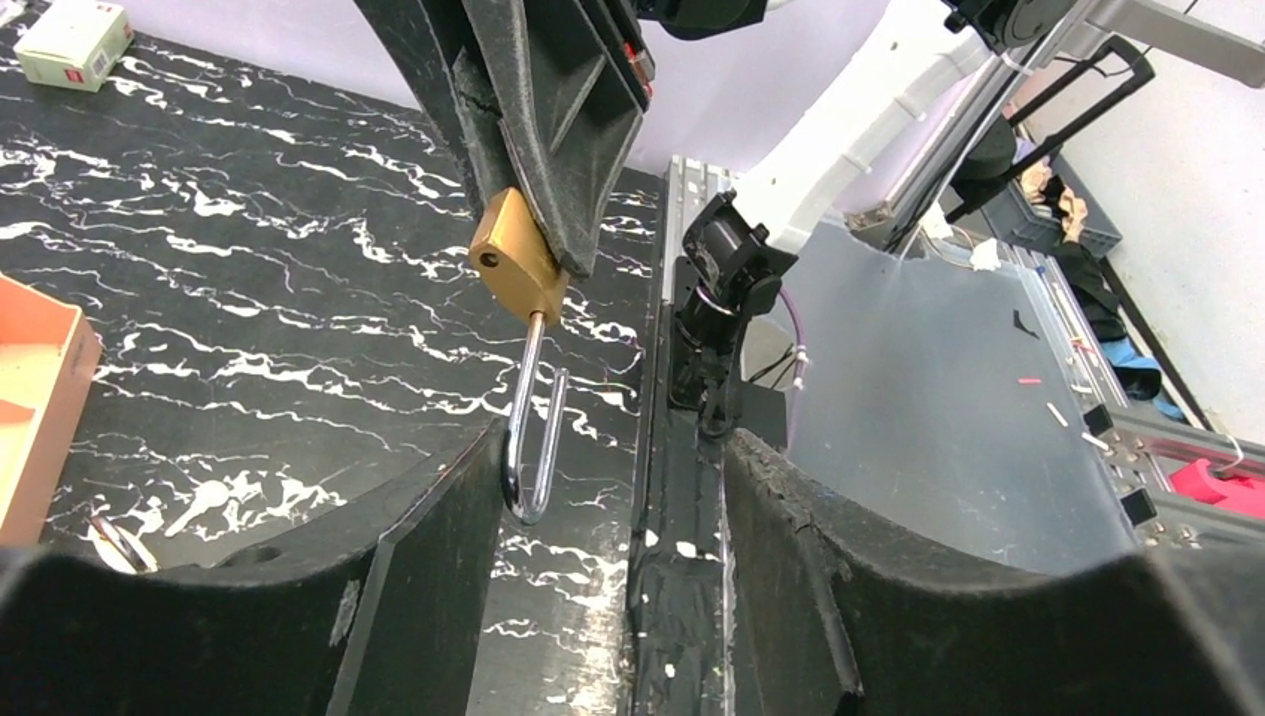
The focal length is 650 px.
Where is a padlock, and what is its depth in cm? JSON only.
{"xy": [524, 276], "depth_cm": 16.3}
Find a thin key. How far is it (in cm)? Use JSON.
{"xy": [212, 491], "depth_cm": 42.8}
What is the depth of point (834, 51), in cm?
70.7
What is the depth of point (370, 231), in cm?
61.2
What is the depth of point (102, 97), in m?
0.63
